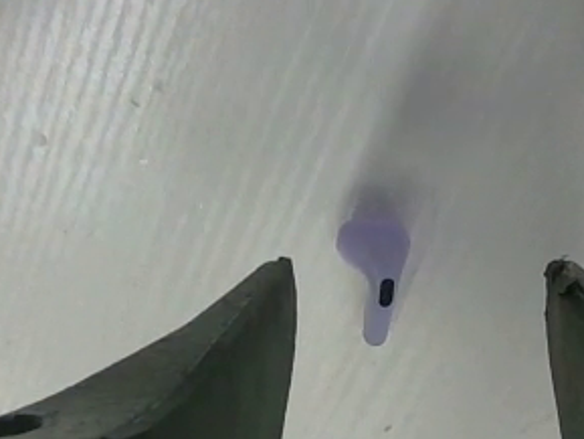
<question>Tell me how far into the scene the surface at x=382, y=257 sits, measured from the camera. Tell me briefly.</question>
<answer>The camera is 17.3 centimeters from the surface at x=382, y=257.</answer>
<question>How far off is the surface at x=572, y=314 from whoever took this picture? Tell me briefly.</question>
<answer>Roughly 11.2 centimeters from the viewpoint.</answer>
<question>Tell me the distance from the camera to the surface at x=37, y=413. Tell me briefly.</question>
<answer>Maybe 8.6 centimeters.</answer>
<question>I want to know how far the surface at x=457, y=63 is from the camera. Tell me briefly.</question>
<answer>Close to 16.6 centimeters.</answer>
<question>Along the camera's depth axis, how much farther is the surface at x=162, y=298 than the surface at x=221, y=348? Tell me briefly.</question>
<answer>Roughly 9.3 centimeters farther from the camera.</answer>
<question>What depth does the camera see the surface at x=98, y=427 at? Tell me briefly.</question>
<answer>It's 7.8 centimeters away.</answer>
